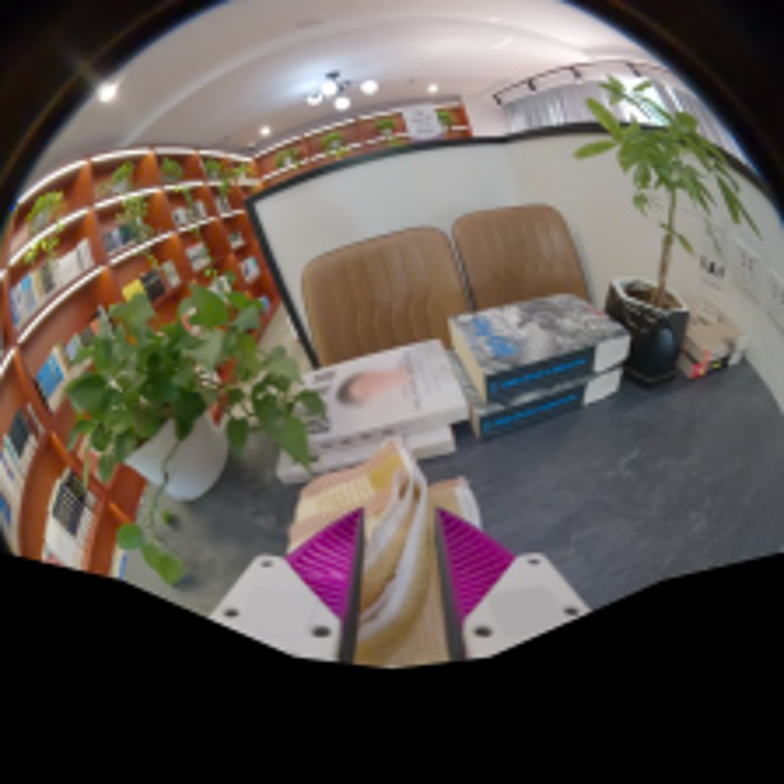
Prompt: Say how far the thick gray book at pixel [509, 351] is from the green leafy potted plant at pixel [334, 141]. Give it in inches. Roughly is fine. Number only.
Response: 183

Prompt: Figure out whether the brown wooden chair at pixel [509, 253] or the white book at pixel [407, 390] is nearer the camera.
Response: white book

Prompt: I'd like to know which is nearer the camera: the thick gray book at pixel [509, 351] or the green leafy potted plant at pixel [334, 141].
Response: thick gray book

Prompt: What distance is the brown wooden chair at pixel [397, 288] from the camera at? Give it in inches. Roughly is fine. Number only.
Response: 30

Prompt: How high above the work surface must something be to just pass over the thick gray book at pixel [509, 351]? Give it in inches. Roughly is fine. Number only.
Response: 3

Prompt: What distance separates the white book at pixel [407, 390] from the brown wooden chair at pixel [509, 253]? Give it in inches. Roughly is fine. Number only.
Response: 27

